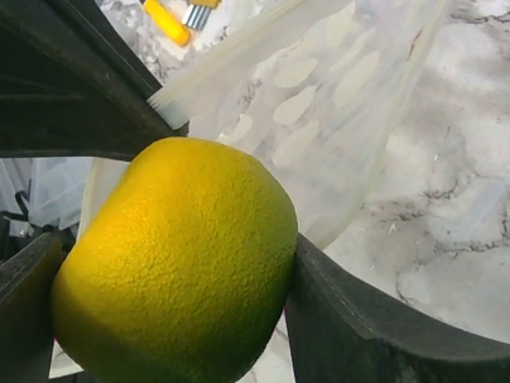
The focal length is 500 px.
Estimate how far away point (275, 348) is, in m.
0.318
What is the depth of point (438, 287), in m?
0.258
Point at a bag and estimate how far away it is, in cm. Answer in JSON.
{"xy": [307, 89], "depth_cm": 35.0}
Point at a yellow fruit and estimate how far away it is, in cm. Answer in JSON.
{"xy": [172, 287], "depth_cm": 10.8}
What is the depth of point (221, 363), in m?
0.111
